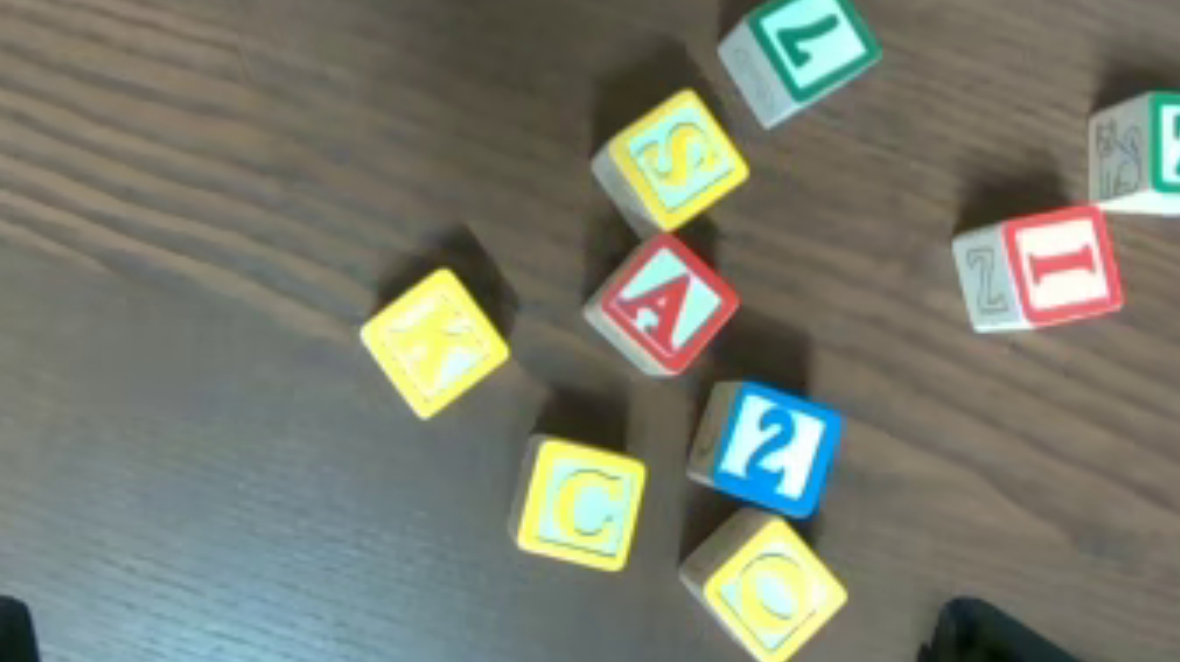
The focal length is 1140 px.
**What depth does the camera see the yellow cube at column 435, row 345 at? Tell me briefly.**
The distance between the lens and the yellow cube at column 435, row 345 is 30.5 cm.

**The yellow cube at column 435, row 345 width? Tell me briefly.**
The yellow cube at column 435, row 345 is approximately 3.0 cm in width.

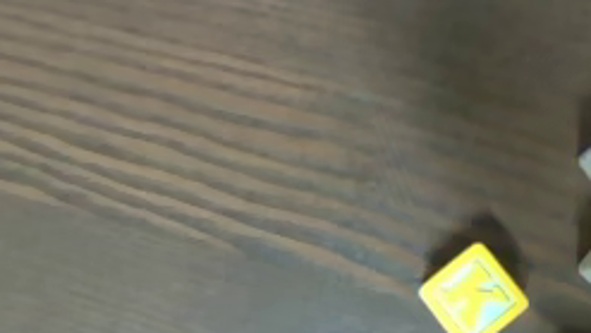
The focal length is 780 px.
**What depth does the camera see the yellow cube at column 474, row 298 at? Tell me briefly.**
The distance between the lens and the yellow cube at column 474, row 298 is 28.6 cm.

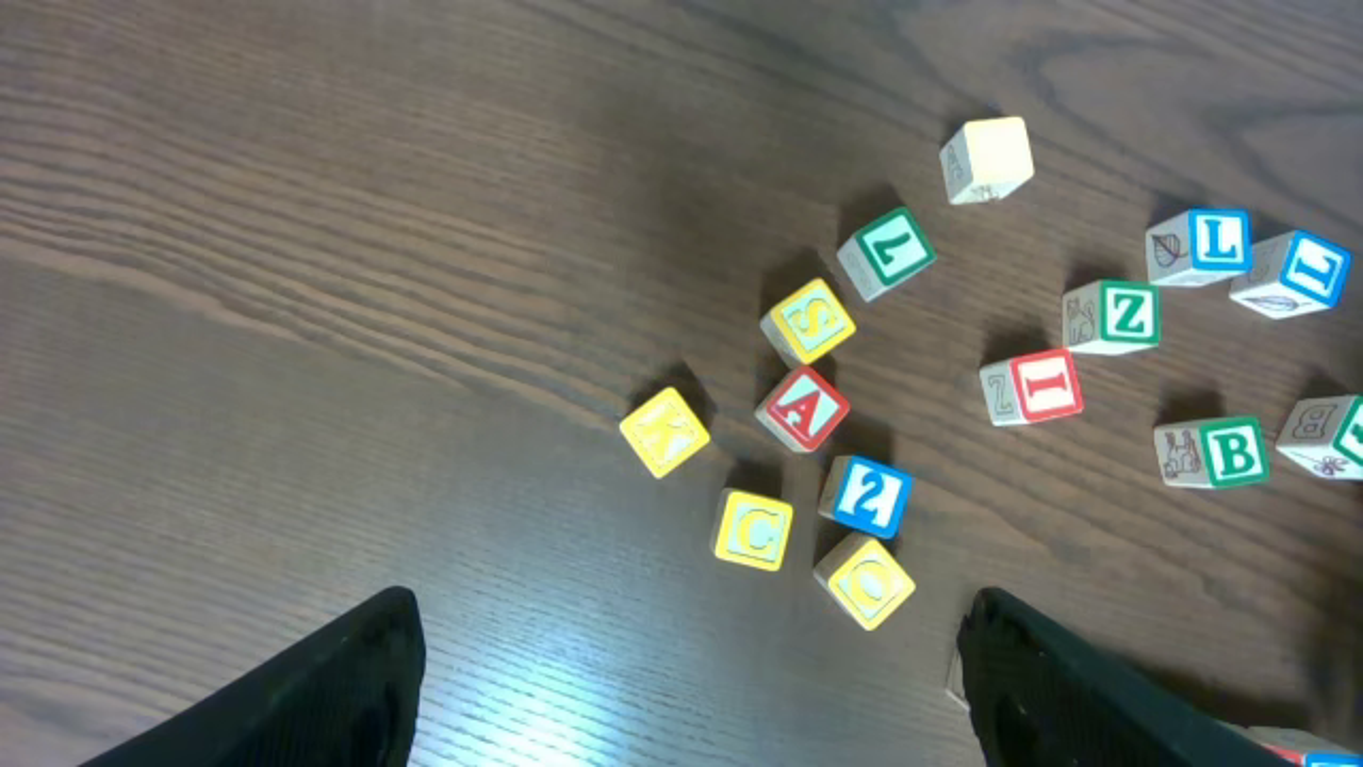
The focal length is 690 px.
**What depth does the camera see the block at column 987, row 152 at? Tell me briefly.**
The distance between the lens and the block at column 987, row 152 is 32.6 cm.

